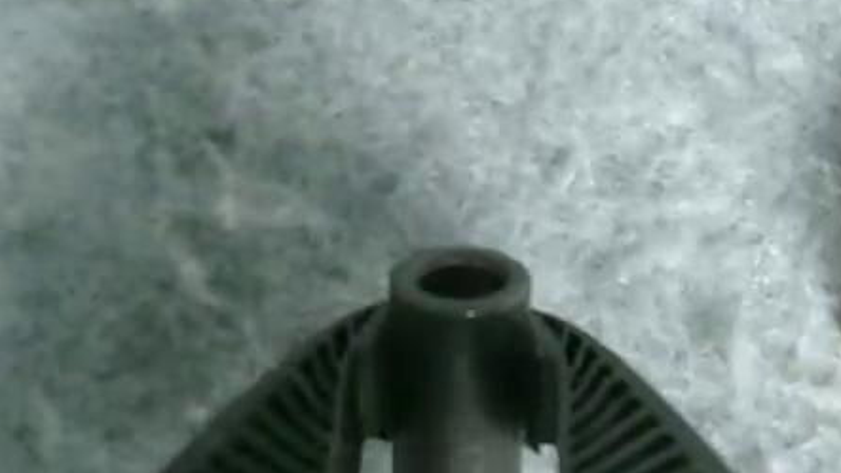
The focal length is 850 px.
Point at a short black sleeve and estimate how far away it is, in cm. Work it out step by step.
Location: (456, 378)
Opposite edges: (365, 389), (557, 389)
Apparent size = 557 - 365 = 192 px
Physical size ~ 2.5 cm
Distance from the camera = focal length * physical size / apparent size = 850 * 2.5 / 192 = 11.1 cm
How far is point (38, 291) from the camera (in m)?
0.137
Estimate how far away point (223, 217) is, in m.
0.148
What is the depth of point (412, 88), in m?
0.165
